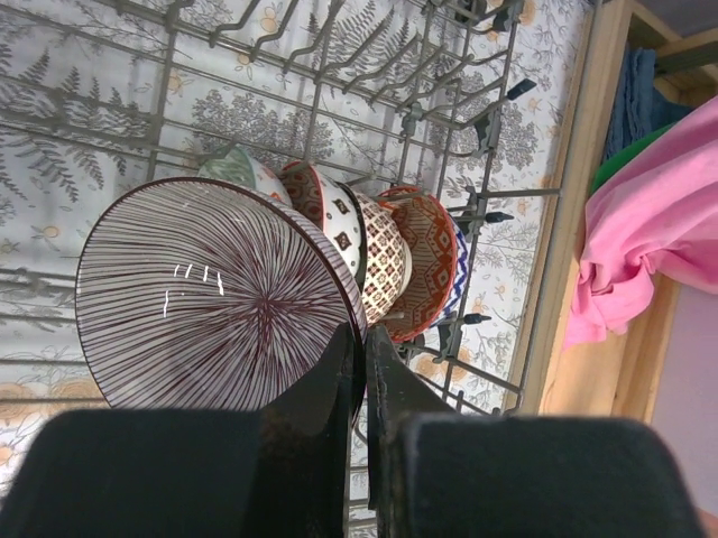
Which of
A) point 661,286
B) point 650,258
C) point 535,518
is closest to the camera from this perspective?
point 535,518

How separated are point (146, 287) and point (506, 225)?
16.59 inches

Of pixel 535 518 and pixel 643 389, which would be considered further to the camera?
pixel 643 389

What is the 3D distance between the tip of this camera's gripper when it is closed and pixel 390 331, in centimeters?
17.0

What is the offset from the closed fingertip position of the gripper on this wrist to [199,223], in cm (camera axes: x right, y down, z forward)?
(-6.2, -3.8, 1.9)

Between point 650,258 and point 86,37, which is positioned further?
point 650,258

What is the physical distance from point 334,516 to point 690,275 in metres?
0.656

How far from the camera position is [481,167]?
48.0 centimetres

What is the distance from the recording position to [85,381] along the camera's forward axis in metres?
0.327

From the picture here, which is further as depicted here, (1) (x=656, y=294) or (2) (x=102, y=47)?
(1) (x=656, y=294)

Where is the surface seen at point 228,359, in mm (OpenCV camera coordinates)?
(-58, 37, 190)

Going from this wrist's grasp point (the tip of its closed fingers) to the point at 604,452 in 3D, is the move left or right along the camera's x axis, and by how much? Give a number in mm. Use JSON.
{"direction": "right", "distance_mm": 18}

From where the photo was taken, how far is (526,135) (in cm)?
50.7

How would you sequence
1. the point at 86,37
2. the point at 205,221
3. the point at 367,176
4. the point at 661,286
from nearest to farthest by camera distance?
the point at 205,221, the point at 86,37, the point at 367,176, the point at 661,286

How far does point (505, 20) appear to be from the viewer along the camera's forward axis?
43.6cm

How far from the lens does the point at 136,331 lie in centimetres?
17.6

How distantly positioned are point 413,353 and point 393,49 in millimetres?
291

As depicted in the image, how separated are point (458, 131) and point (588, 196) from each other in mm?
167

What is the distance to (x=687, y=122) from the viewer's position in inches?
15.18

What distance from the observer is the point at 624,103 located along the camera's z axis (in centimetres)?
49.2

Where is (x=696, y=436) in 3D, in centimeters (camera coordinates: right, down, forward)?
(42.9, 20.9, 55.9)

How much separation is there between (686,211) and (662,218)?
0.073 ft

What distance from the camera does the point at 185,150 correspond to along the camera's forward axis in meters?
0.341

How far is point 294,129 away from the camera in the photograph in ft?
1.244

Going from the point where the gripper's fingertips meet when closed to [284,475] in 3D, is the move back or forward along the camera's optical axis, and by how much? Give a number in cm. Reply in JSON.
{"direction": "back", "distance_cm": 11.3}

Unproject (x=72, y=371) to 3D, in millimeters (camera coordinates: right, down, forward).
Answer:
(-215, 72, 322)

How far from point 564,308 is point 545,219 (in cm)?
11.3
